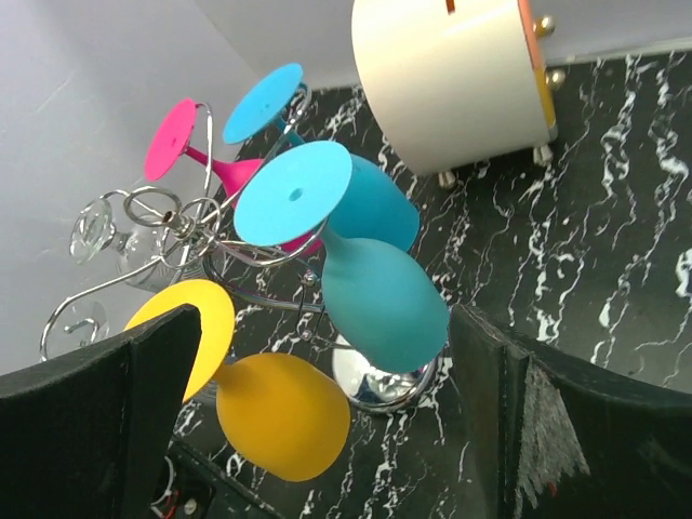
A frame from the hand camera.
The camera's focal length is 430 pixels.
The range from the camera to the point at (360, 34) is 17.6 inches.
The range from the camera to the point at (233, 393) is 10.4 inches.
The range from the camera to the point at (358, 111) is 31.1 inches.
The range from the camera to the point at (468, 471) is 17.0 inches.
